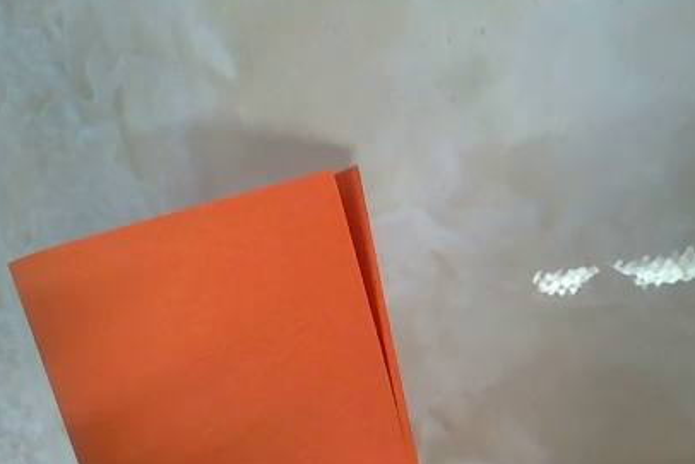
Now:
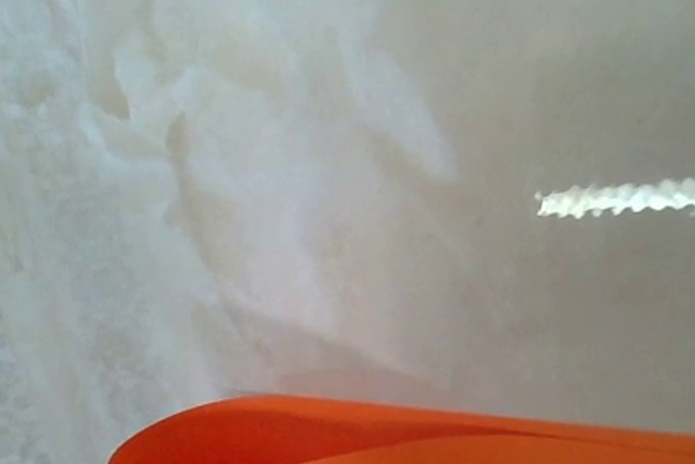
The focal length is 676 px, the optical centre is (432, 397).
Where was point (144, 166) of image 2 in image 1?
[102, 127]
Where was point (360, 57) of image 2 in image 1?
[194, 25]
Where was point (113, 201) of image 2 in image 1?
[86, 159]
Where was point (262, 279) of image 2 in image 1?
[165, 175]
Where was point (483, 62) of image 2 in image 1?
[239, 12]
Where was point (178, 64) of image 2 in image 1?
[117, 55]
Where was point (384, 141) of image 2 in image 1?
[208, 67]
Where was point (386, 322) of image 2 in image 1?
[221, 173]
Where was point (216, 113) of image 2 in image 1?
[136, 79]
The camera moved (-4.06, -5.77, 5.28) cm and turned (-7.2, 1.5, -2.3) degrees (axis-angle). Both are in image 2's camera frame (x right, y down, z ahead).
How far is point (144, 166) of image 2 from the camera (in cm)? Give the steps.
Same point in image 1: (102, 127)
Lens distortion: small
With the camera's turn undone = (102, 127) rotated by (7.2, -1.5, 2.3) degrees = (72, 3)
Shift in y = 3 - 166 = -163 px
Pixels from centre = 3 - 397 = -394 px
Depth = (focal length * move down - pixels from centre * move ahead) / shift = (676 * (-5.77) - (-394) * 5.28) / (-163) = (-3900.52 - (-2080.32)) / (-163) = -1820.2 / (-163) = 11.2 cm
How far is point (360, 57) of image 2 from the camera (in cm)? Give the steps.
Same point in image 1: (194, 25)
Lens distortion: small
With the camera's turn undone = (194, 25) rotated by (7.2, -1.5, 2.3) degrees = (171, -110)
Shift in x = 171 - 360 = -189 px
Pixels from centre = 171 - 432 = -261 px
Depth = (focal length * move right - pixels from centre * move ahead) / shift = (676 * (-4.06) - (-261) * 5.28) / (-189) = (-2744.56 - (-1378.08)) / (-189) = -1366.48 / (-189) = 7.2 cm
